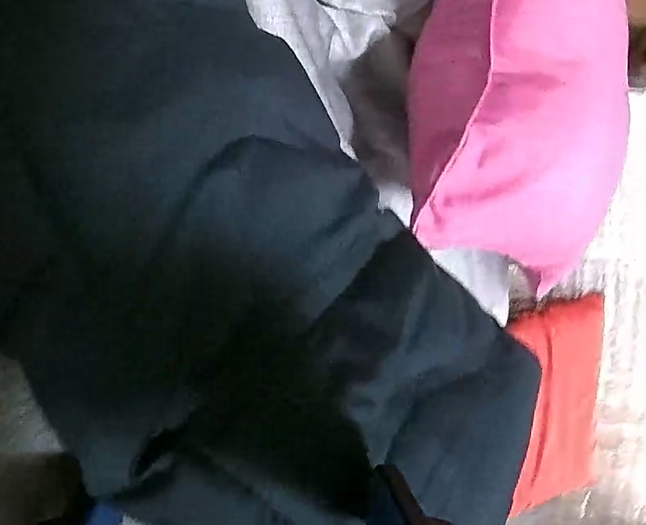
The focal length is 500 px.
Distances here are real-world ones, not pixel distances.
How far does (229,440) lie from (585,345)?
0.884 m

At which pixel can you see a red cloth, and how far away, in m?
(561, 389), 0.803 m

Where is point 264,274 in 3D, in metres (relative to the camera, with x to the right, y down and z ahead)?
(-0.012, 0.002, 0.104)

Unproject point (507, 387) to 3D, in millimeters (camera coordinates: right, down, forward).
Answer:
(63, 39, 157)

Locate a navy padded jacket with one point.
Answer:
(78, 109)

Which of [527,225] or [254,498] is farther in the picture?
[527,225]

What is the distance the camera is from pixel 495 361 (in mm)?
159

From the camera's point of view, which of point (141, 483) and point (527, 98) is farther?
point (527, 98)

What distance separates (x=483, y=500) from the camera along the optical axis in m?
0.133

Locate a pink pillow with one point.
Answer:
[521,53]

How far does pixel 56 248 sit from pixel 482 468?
128 millimetres

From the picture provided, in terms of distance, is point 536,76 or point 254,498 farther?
point 536,76

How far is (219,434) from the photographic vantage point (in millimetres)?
96

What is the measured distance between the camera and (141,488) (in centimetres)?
8.8

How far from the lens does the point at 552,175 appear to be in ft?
0.894

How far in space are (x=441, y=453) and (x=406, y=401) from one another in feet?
0.060

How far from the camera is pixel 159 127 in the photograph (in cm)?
9.0

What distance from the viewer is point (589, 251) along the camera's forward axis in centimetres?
84.4

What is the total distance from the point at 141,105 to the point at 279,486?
0.081 meters

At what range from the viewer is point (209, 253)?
0.310 feet
